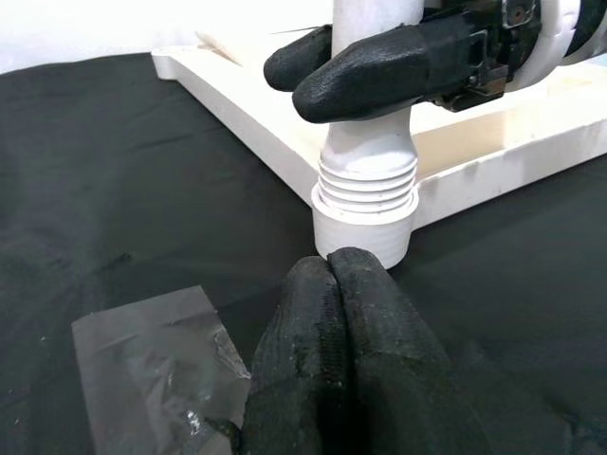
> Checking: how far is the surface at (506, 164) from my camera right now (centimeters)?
About 23.4 centimeters from the camera.
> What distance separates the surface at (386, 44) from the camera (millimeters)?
The depth is 116 millimeters.
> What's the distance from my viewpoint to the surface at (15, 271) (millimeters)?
Its depth is about 195 millimeters.
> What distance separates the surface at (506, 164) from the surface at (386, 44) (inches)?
Best guess: 6.1 inches.
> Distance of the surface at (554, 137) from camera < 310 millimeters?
yes
